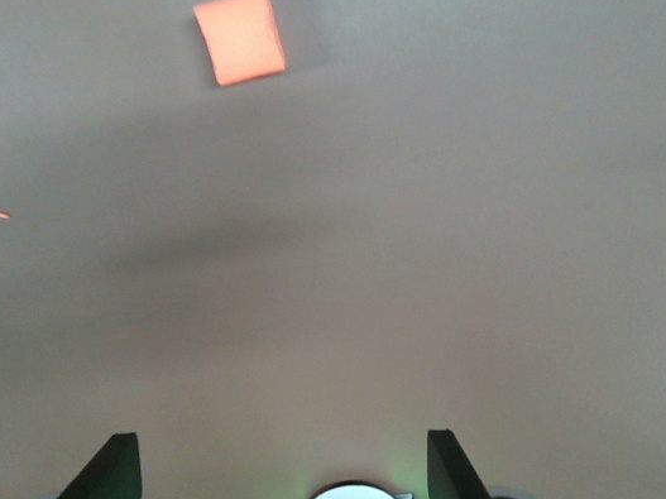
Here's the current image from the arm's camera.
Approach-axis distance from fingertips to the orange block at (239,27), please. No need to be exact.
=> 29 centimetres
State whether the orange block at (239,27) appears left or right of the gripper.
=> Left
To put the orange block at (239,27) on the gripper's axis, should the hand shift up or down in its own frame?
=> Up
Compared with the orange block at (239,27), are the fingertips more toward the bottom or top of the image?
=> Bottom
